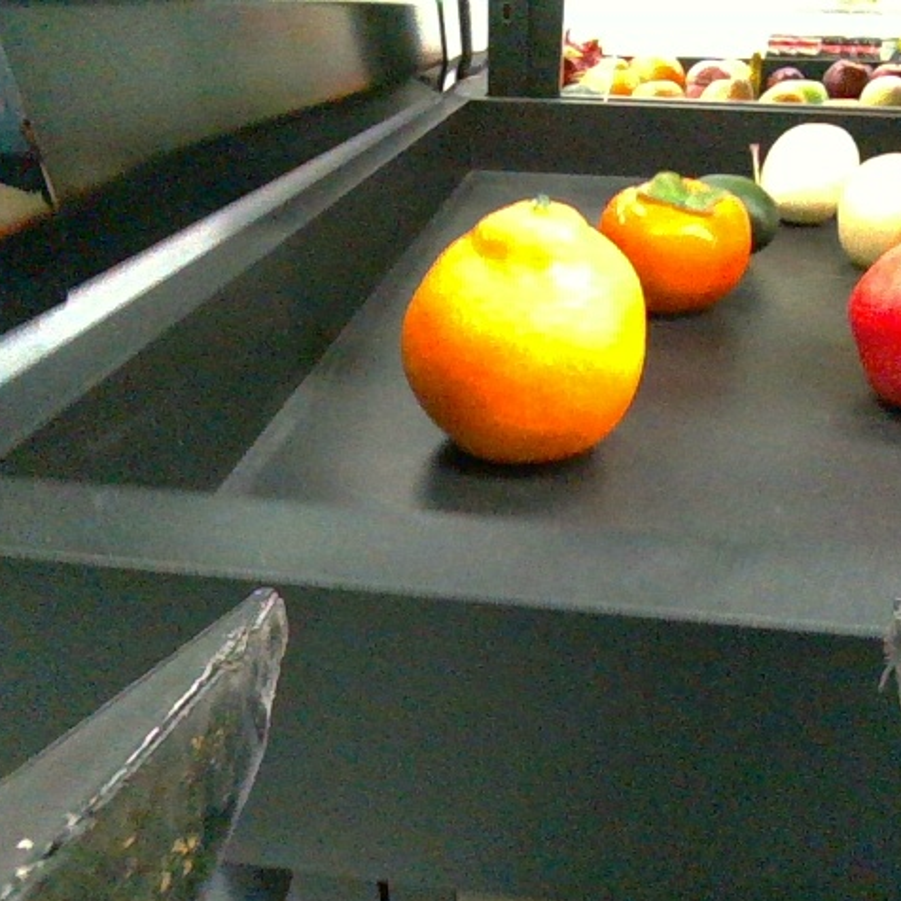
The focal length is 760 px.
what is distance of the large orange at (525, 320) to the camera 246 millimeters
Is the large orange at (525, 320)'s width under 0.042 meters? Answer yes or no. no
